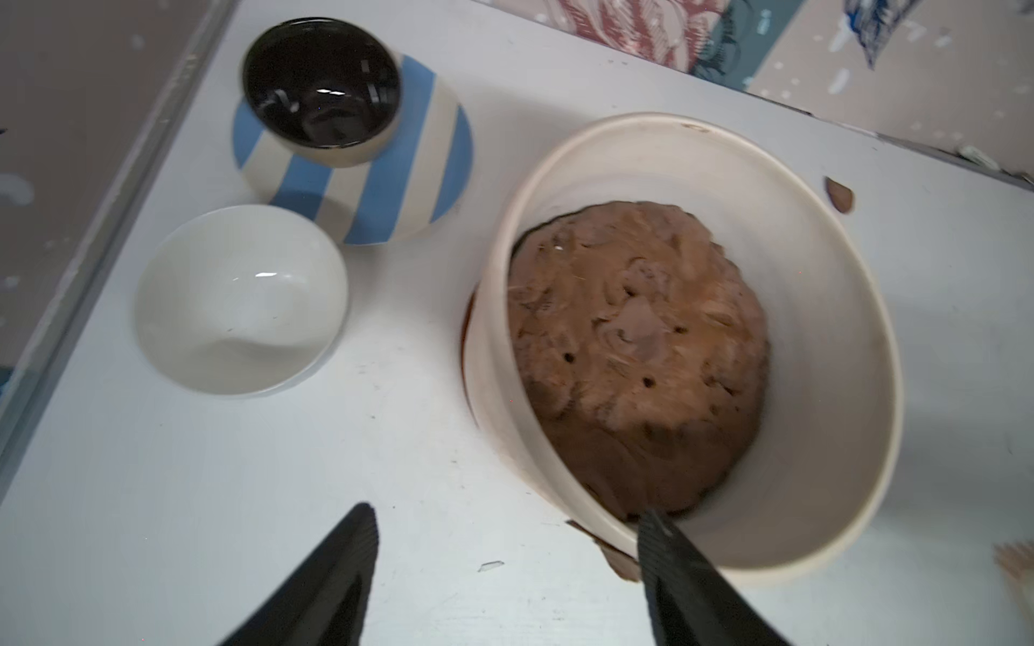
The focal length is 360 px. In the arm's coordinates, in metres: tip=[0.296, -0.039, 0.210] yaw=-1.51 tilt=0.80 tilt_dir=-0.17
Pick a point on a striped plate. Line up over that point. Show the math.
Striped plate: pixel (371, 203)
Where the gripper would land: (451, 466)
Offset right in the image ≈ -0.079 m
Offset up in the image ≈ 0.203 m
Image right, in the arm's axes = (cos(yaw), sin(yaw)) = (cos(-1.51), sin(-1.51)) = (0.061, -0.998)
Image up, in the arm's axes = (-sin(yaw), cos(yaw)) = (0.998, 0.061)
Move = offset right × image right + offset up × image up = -0.079 × (0.061, -0.998) + 0.203 × (0.998, 0.061) = (0.198, 0.091) m
Goal = tip + move = (0.296, -0.039) + (0.198, 0.091) = (0.494, 0.052) m
Distance to move = √(0.198² + 0.091²) = 0.218 m
Lined up to begin with (within 0.02 m)? 0.218 ≥ 0.02, so no
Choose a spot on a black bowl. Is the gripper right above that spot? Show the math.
Black bowl: pixel (321, 77)
Where the gripper would land: (451, 466)
Offset right in the image ≈ -0.124 m
Offset up in the image ≈ 0.288 m
Image right, in the arm's axes = (cos(yaw), sin(yaw)) = (cos(-1.51), sin(-1.51)) = (0.061, -0.998)
Image up, in the arm's axes = (-sin(yaw), cos(yaw)) = (0.998, 0.061)
Move = offset right × image right + offset up × image up = -0.124 × (0.061, -0.998) + 0.288 × (0.998, 0.061) = (0.280, 0.141) m
Goal = tip + move = (0.296, -0.039) + (0.280, 0.141) = (0.576, 0.102) m
Distance to move = √(0.280² + 0.141²) = 0.313 m
Lined up (within 0.02 m)? 0.313 ≥ 0.02, so no
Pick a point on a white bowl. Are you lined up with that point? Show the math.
White bowl: pixel (242, 292)
Where the gripper would land: (451, 466)
Offset right in the image ≈ -0.157 m
Offset up in the image ≈ 0.115 m
Image right, in the arm's axes = (cos(yaw), sin(yaw)) = (cos(-1.51), sin(-1.51)) = (0.061, -0.998)
Image up, in the arm's axes = (-sin(yaw), cos(yaw)) = (0.998, 0.061)
Move = offset right × image right + offset up × image up = -0.157 × (0.061, -0.998) + 0.115 × (0.998, 0.061) = (0.105, 0.164) m
Goal = tip + move = (0.296, -0.039) + (0.105, 0.164) = (0.401, 0.125) m
Distance to move = √(0.105² + 0.164²) = 0.195 m
Lined up (within 0.02 m)? 0.195 ≥ 0.02, so no
